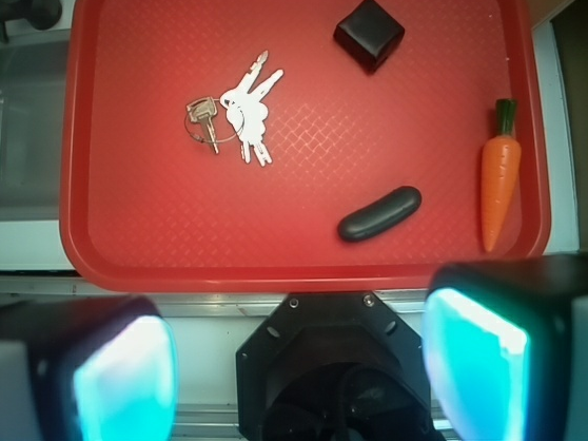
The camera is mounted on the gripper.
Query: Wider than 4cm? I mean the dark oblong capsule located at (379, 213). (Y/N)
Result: N
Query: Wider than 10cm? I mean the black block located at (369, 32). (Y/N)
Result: N
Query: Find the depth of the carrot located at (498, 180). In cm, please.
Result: 29.0
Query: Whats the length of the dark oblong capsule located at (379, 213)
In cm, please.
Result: 7.6
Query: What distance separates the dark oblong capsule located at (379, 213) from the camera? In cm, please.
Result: 28.7
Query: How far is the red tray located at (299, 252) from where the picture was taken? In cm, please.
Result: 29.8
